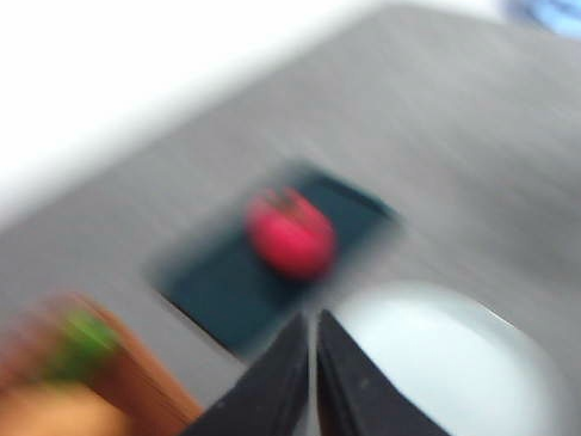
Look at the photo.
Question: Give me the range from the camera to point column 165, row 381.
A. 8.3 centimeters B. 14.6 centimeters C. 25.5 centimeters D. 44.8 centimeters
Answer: D.

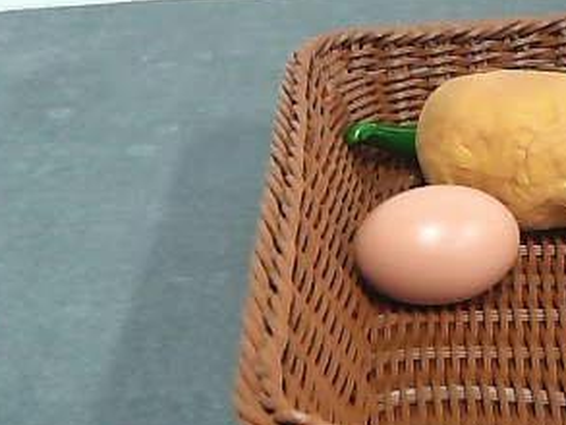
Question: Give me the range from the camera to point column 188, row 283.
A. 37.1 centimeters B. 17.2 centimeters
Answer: A.

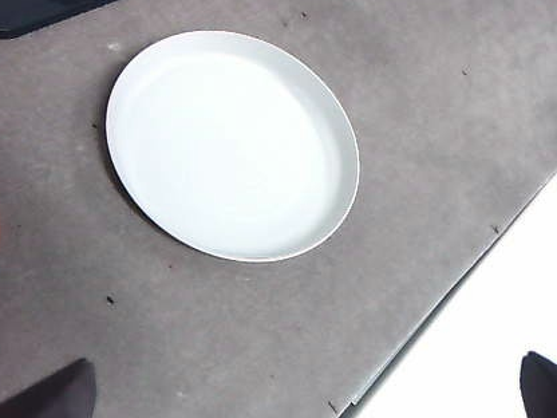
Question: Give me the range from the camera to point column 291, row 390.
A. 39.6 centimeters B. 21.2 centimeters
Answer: A.

